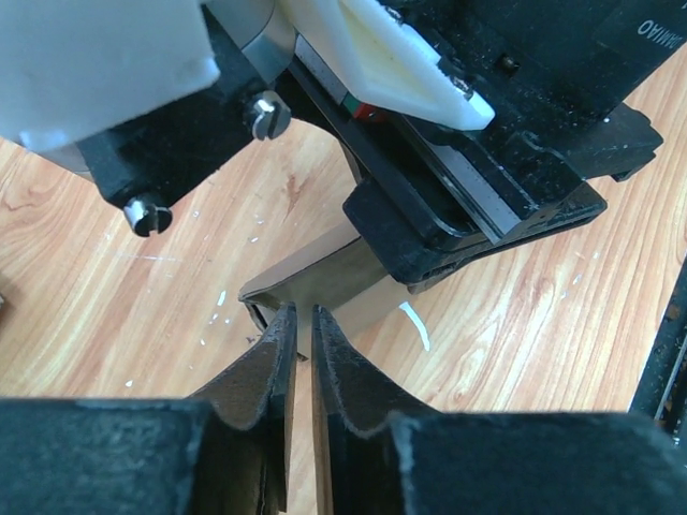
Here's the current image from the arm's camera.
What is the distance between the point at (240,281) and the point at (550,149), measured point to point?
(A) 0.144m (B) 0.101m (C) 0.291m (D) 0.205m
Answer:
D
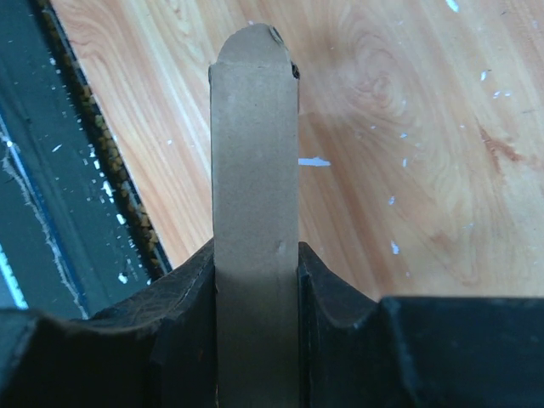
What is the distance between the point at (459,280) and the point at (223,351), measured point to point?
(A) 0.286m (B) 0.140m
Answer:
B
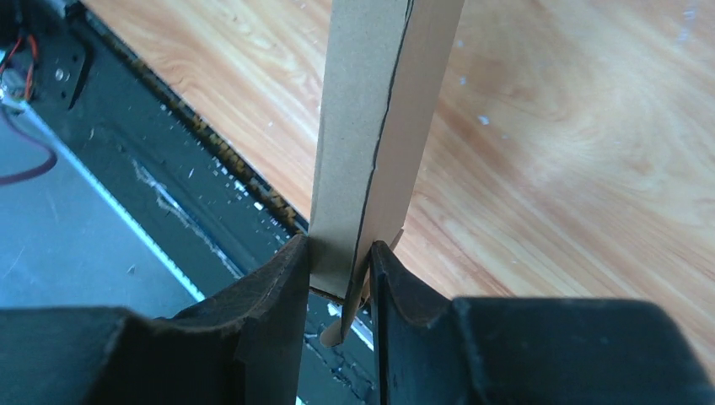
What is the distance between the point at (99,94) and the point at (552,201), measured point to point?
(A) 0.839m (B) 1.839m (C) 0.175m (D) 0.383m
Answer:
D
